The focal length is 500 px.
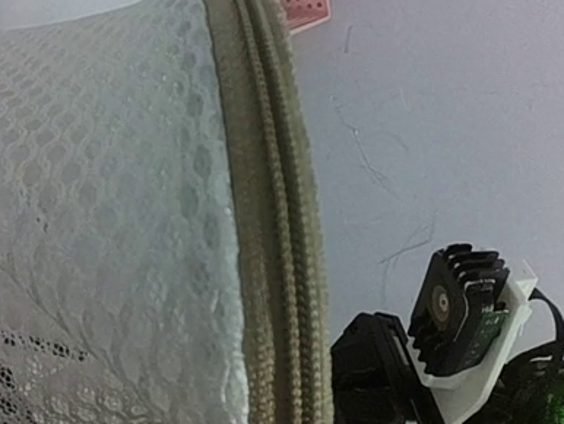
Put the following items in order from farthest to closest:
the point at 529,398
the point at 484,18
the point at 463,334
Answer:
1. the point at 484,18
2. the point at 529,398
3. the point at 463,334

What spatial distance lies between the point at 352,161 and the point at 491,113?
222 mm

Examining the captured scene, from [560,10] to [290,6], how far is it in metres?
0.417

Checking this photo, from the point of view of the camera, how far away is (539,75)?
64.8 centimetres

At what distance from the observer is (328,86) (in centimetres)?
74.0

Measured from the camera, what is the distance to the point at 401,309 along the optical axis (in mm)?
762

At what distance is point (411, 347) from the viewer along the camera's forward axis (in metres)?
0.221

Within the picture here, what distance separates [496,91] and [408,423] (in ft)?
1.956

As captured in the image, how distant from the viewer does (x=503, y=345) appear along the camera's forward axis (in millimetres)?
186

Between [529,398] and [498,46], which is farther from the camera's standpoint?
[498,46]

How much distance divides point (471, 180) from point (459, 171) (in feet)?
0.072

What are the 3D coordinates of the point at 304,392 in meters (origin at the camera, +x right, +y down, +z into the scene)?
(0.003, 0.024, 0.065)

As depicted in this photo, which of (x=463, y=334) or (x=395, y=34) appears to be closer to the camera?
(x=463, y=334)

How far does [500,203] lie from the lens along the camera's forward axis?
0.694 metres

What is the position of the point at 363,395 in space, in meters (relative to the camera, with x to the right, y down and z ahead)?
(0.035, 0.082, 0.212)

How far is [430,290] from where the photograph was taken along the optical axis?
0.668 feet

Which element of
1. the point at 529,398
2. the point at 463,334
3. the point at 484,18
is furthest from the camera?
the point at 484,18

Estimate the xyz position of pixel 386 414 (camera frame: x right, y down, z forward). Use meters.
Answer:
(0.045, 0.089, 0.204)

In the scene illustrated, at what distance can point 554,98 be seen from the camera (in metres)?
0.646

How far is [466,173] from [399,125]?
12.4 cm

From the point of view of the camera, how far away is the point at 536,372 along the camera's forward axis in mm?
234

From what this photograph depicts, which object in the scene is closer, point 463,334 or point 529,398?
point 463,334

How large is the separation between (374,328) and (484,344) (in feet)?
0.240
